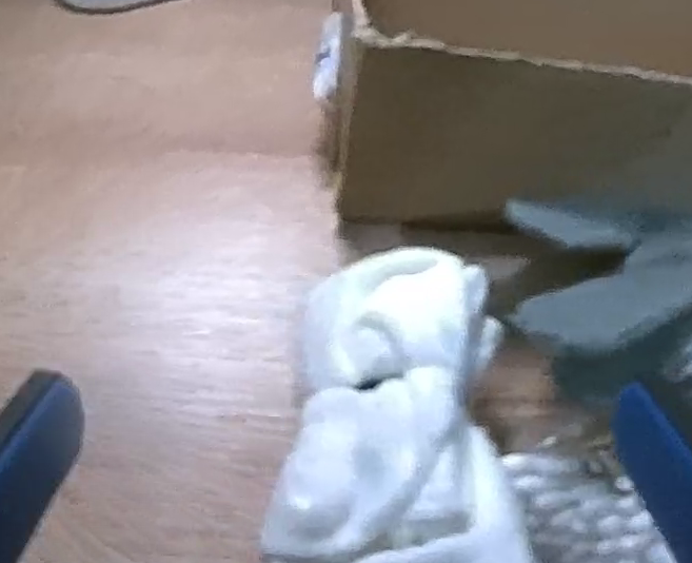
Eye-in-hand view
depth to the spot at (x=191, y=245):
7.8 inches
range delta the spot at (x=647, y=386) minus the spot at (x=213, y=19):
-7.2 inches
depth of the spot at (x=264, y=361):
6.9 inches
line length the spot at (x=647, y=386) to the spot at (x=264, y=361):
4.0 inches
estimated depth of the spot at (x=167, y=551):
5.5 inches
